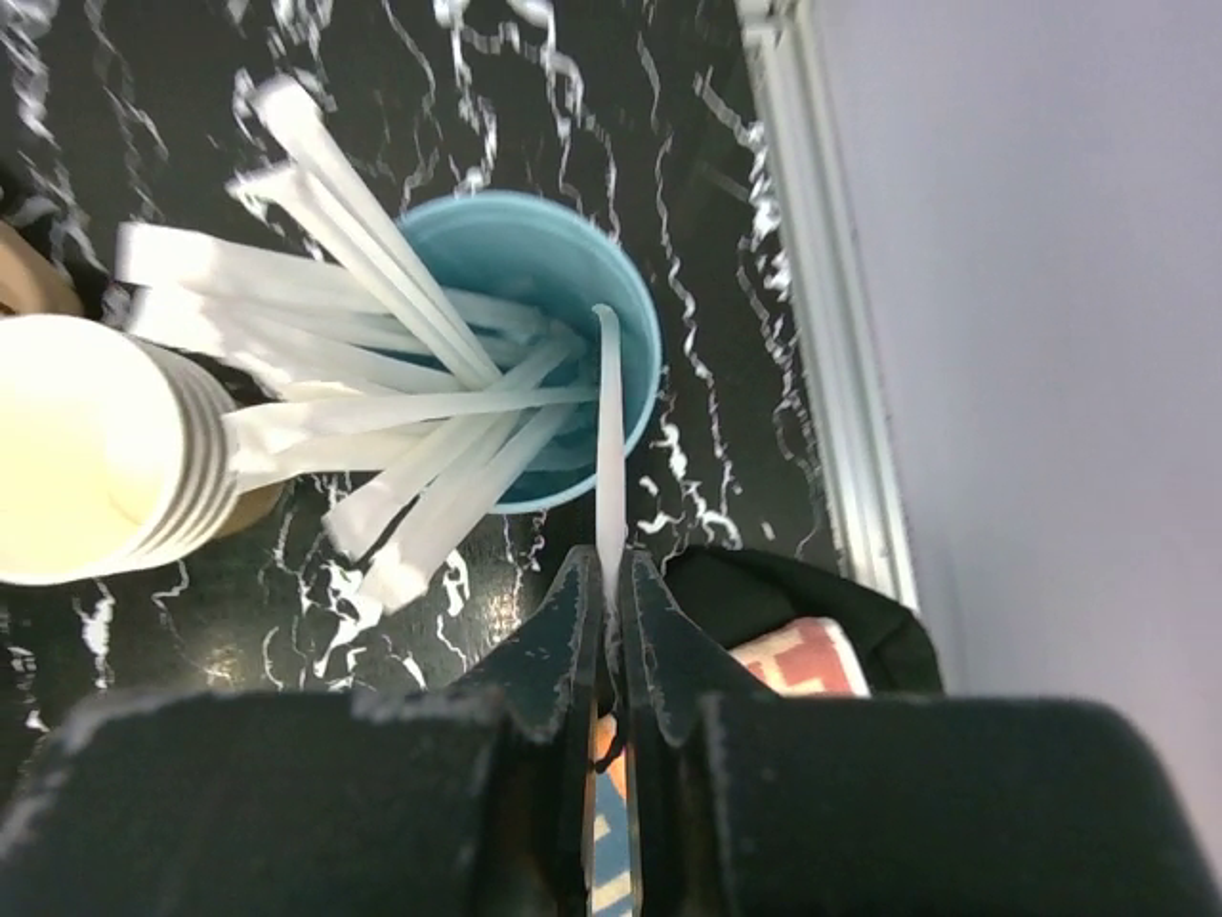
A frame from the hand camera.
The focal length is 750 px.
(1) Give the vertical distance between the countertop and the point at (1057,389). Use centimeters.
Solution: ~12.5 cm.
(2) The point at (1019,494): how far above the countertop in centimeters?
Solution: ~8.8 cm.
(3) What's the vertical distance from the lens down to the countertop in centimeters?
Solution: ~40.0 cm.
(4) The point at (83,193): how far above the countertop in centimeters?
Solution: ~0.0 cm.
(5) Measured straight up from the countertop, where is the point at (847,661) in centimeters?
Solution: ~5.3 cm.
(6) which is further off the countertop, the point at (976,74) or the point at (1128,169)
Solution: The point at (1128,169).
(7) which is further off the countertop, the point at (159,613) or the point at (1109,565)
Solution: The point at (1109,565).
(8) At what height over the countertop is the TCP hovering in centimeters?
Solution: ~25.0 cm.
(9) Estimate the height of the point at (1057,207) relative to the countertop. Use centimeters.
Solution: ~14.3 cm.
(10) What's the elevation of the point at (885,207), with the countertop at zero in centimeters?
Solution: ~2.4 cm.
